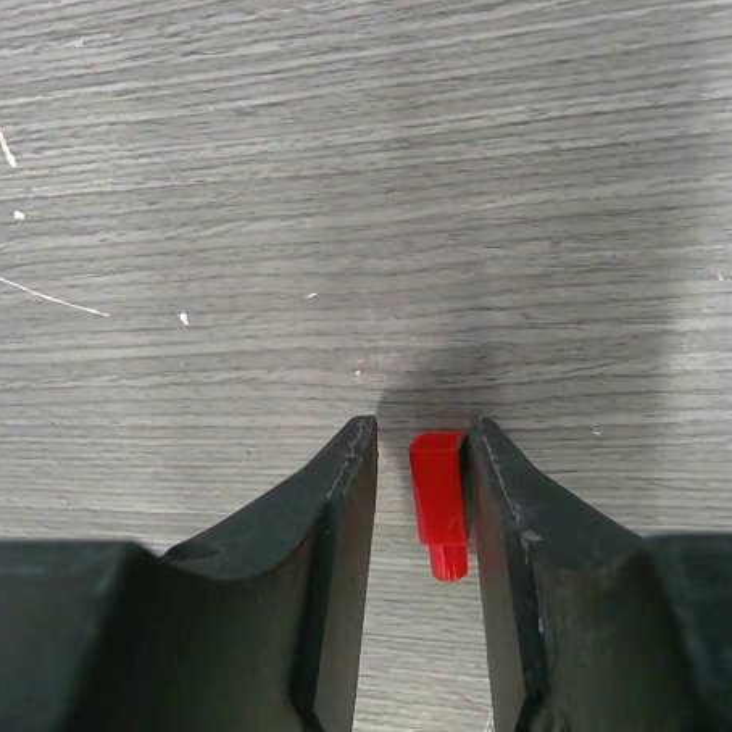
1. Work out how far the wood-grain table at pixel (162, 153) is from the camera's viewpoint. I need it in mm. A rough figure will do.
~157 mm
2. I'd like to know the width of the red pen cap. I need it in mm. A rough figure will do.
~11 mm
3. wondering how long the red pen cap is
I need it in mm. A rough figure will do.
~36 mm
